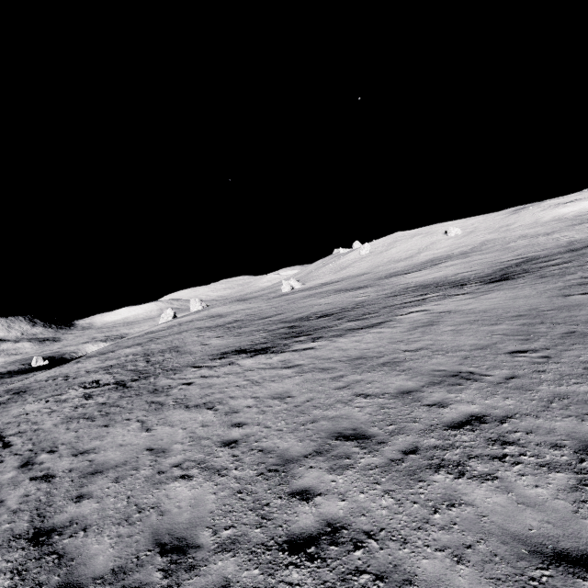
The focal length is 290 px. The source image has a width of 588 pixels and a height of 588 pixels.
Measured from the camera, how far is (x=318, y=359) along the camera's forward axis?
14.0 m

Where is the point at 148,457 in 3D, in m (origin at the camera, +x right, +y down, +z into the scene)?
(-4.22, 4.72, 8.52)

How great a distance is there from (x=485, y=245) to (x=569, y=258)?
32091mm

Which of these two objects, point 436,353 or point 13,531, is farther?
point 436,353

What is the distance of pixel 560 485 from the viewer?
4.47 m

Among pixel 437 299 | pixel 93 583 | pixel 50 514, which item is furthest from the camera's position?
pixel 437 299

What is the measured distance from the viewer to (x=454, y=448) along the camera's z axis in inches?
229

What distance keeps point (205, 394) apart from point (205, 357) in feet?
28.3

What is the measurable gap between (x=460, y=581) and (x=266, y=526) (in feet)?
9.63

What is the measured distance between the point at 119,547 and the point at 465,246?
6880 centimetres

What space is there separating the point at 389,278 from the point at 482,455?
4241 cm

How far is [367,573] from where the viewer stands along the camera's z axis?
3.88 m

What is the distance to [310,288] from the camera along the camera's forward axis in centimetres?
6738

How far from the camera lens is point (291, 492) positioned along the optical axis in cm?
569

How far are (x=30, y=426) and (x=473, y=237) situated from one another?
77055 mm

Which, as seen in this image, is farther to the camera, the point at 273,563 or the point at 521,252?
the point at 521,252

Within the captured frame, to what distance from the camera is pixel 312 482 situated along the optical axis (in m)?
5.82

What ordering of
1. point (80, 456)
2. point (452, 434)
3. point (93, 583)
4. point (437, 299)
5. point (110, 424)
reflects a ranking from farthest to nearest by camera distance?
point (437, 299), point (110, 424), point (80, 456), point (452, 434), point (93, 583)

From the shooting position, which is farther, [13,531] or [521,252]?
[521,252]

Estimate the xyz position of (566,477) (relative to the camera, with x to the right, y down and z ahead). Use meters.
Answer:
(4.25, 2.86, 4.59)

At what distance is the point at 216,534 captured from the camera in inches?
202

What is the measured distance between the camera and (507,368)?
852cm

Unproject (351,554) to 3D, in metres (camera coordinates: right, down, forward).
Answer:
(0.82, 3.71, 4.19)
